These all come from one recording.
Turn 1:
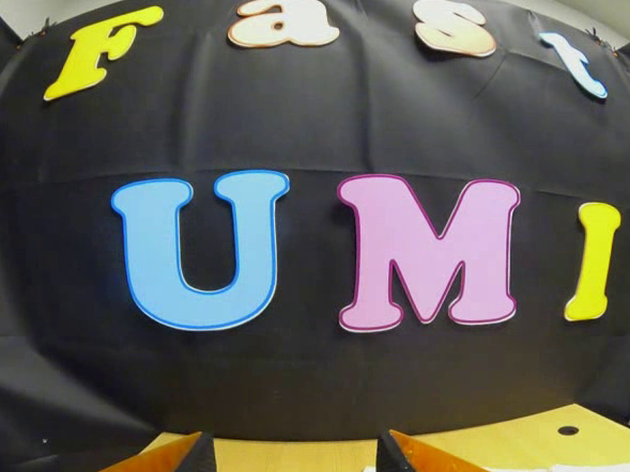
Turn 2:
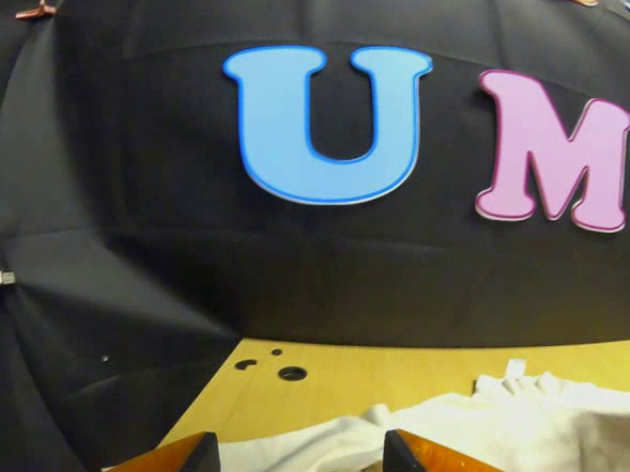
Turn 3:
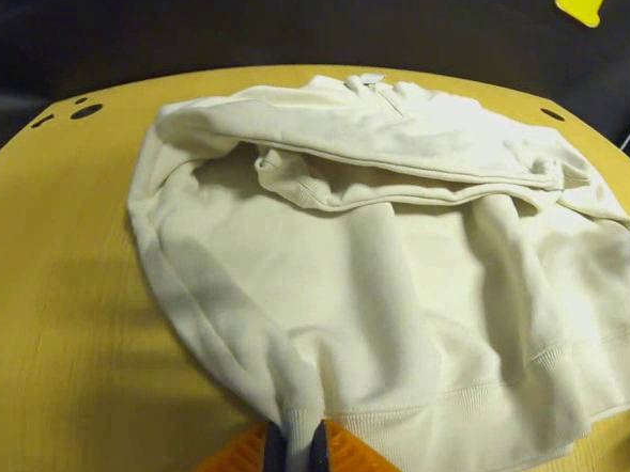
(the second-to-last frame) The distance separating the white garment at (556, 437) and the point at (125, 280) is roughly 84 cm.
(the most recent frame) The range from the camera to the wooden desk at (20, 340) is 15 cm.
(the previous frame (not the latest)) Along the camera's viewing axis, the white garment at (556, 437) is 33 cm out.
